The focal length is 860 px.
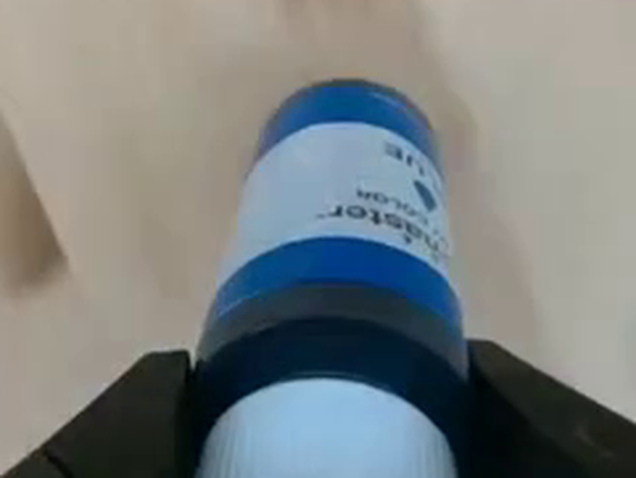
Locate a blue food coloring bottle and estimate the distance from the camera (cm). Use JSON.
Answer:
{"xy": [325, 384], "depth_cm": 8.3}

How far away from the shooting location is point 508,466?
0.088 meters

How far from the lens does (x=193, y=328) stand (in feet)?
0.618

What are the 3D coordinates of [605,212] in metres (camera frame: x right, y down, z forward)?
(0.058, -0.005, 0.179)

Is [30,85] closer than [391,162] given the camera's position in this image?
No

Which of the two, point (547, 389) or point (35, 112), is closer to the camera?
point (547, 389)

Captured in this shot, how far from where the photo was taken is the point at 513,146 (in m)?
0.178

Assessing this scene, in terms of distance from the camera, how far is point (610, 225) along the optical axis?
0.180 metres

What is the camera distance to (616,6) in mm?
172

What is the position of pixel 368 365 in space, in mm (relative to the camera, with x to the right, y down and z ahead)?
(5, 13, 86)

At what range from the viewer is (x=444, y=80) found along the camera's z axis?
0.577 feet

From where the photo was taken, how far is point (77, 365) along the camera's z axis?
19.2 cm

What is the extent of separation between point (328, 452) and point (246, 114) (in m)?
0.113

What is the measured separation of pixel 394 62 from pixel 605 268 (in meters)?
0.060

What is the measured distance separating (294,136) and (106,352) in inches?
3.37

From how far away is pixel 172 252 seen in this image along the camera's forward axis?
0.609ft

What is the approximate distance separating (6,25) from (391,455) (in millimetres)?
140

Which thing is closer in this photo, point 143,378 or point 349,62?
point 143,378
